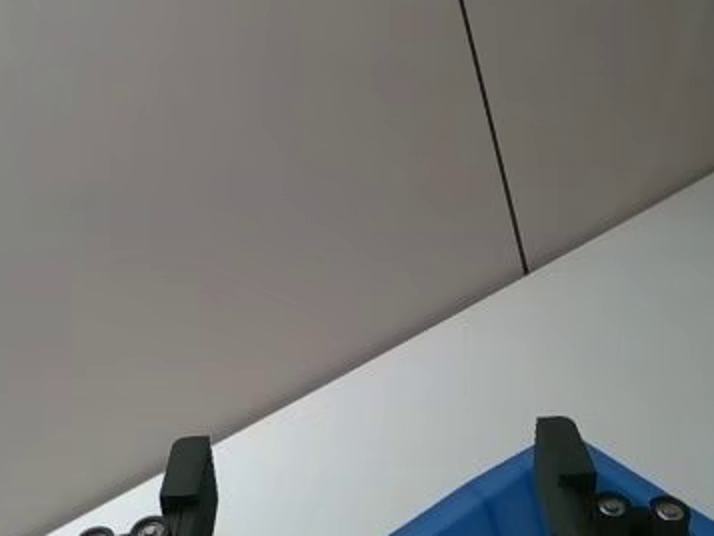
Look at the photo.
The distance of the surface at (x=263, y=143) from the surface at (x=19, y=523) is about 28.3 cm.
The camera is separated from the surface at (x=19, y=523) by 49.6 cm.
In camera coordinates, the surface at (x=621, y=205) has a depth of 70.0 cm.
The surface at (x=183, y=11) lies at roughly 47.9 cm from the camera.
From the lens, the surface at (x=161, y=245) is about 50.1 cm away.
In terms of distance to the camera, between the surface at (x=63, y=141) and the surface at (x=331, y=257) the larger belongs to the surface at (x=331, y=257).
Relative to the camera, the surface at (x=263, y=143) sits at a depth of 52.2 cm.
The estimated distance from the surface at (x=63, y=141) to the surface at (x=161, y=245) is 8.9 cm.
